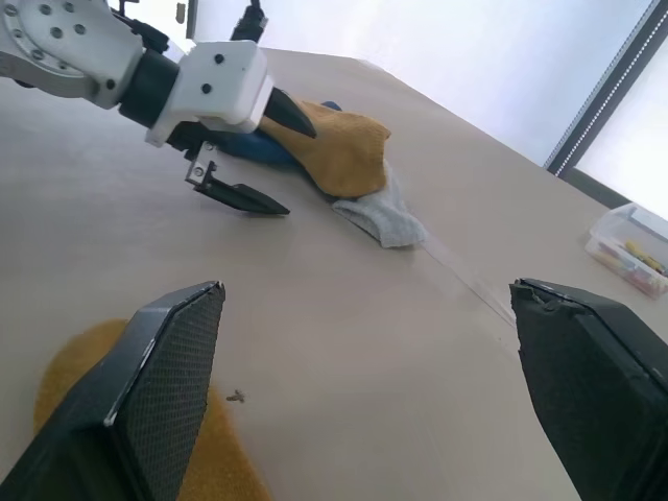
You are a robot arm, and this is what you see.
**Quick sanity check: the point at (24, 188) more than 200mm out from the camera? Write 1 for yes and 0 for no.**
1

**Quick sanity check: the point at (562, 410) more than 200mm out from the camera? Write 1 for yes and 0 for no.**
0

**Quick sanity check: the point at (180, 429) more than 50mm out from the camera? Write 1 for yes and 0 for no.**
1

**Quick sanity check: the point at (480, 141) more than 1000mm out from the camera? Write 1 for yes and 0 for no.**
0

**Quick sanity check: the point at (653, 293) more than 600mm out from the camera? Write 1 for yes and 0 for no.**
0

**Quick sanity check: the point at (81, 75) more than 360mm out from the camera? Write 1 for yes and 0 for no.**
0

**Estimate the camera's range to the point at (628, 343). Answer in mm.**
Roughly 65mm

